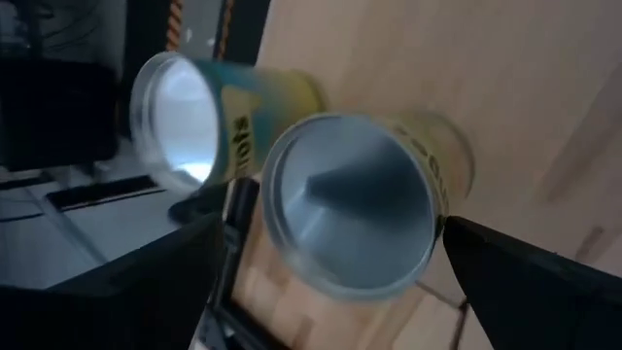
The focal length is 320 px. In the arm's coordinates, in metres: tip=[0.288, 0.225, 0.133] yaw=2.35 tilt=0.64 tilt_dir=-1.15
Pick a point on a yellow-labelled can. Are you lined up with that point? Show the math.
Yellow-labelled can: at (351, 202)
Where the gripper would land if it went straight down: (343, 233)
Gap right in the image ≈ 0.003 m
Gap up in the image ≈ 0.012 m
Image right, in the arm's axes = (cos(yaw), sin(yaw)) = (cos(2.35), sin(2.35)) = (-0.703, 0.711)
Image up, in the arm's axes = (-sin(yaw), cos(yaw)) = (-0.711, -0.703)
Move = gap right × image right + gap up × image up = 0.003 × (-0.703, 0.711) + 0.012 × (-0.711, -0.703) = (-0.011, -0.006) m
New position = tip + move = (0.288, 0.225) + (-0.011, -0.006) = (0.277, 0.219) m
Length of the move = √((-0.011)² + (-0.006)²) = 0.013 m
Lined up (within 0.02 m)? 0.013 < 0.02, so yes
